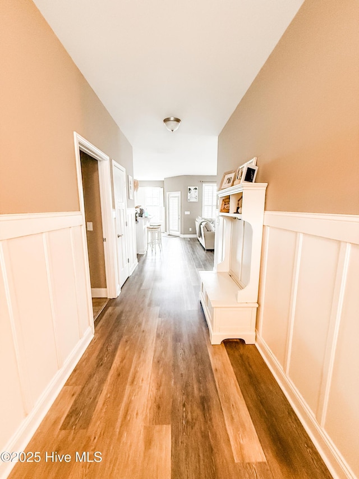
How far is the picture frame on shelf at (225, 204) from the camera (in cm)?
255.1
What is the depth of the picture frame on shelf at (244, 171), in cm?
183.6
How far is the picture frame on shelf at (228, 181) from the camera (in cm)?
240.6
